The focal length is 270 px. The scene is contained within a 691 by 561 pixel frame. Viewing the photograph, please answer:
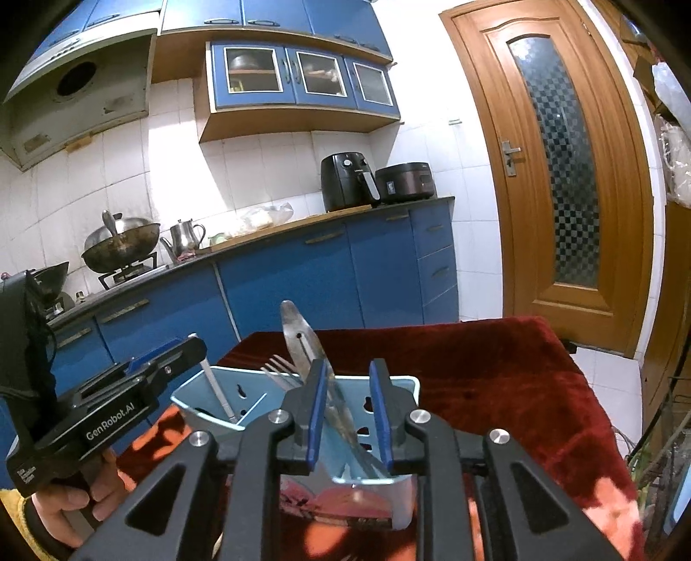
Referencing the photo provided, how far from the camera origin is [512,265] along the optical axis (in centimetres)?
118.1

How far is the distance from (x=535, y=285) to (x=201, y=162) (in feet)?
5.72

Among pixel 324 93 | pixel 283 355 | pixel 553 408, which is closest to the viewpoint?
pixel 553 408

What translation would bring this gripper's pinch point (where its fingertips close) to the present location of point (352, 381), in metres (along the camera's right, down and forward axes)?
(0.003, 0.020, 0.048)

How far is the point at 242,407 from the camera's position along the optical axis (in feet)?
0.74

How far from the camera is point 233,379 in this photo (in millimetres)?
218

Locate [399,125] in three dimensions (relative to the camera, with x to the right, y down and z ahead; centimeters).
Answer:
(32.2, -106.1, 133.9)

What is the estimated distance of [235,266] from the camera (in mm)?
686

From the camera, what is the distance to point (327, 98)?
970 mm

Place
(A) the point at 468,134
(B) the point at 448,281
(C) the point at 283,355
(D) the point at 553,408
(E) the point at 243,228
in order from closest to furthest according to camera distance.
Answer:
(D) the point at 553,408 < (C) the point at 283,355 < (E) the point at 243,228 < (A) the point at 468,134 < (B) the point at 448,281

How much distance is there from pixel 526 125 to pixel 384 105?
2.573 feet

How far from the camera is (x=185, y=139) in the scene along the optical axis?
884mm

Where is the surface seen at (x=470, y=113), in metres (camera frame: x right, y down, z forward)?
(0.637, -0.959, 1.003)

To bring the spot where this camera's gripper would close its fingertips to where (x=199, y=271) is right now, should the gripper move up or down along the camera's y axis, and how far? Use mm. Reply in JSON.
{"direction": "up", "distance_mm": 111}

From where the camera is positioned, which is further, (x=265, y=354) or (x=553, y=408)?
(x=265, y=354)

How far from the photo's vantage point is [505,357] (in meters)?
0.29

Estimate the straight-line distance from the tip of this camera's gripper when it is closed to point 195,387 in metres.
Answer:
0.16

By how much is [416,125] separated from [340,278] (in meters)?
1.09

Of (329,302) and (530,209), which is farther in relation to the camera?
(530,209)

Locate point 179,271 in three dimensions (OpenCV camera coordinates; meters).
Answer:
(-0.430, -0.074, 0.586)

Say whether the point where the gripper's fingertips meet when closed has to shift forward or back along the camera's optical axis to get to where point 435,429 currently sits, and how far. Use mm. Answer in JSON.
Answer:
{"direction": "back", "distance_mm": 57}

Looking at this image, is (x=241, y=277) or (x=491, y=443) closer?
(x=491, y=443)

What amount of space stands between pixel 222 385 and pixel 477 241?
1.43 meters

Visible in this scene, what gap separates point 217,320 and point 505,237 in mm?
1329

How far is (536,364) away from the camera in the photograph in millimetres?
254

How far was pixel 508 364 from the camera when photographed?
277 mm

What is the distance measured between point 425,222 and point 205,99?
3.744 ft
